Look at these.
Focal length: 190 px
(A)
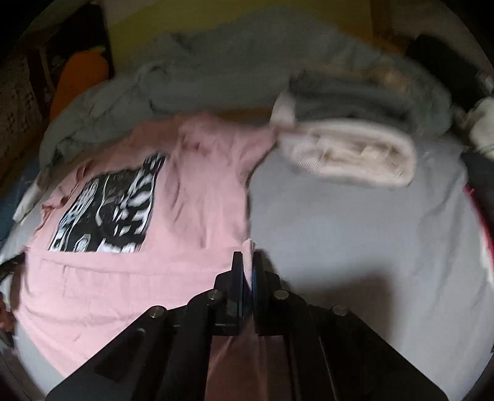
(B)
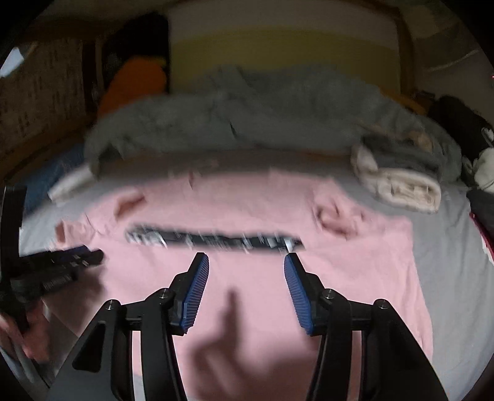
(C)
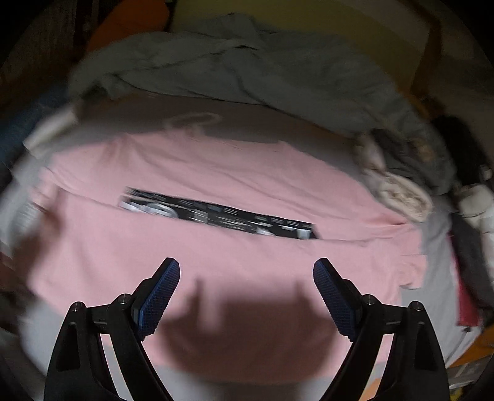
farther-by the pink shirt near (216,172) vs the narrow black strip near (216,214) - 44 mm
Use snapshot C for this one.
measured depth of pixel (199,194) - 227 mm
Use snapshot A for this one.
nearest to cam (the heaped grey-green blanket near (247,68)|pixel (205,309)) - pixel (205,309)
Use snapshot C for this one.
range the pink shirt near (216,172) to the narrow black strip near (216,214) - 71 mm
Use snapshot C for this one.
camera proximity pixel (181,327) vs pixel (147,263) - pixel (181,327)
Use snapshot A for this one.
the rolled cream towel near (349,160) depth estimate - 174 mm
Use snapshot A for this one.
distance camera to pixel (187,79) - 352 mm
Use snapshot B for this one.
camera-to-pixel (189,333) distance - 130 mm
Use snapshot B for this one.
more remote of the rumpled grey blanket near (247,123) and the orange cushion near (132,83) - the orange cushion
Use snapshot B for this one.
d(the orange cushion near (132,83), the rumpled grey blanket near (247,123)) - 762 mm
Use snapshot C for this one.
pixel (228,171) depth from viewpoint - 260 mm
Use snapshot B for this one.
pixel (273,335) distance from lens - 125 mm
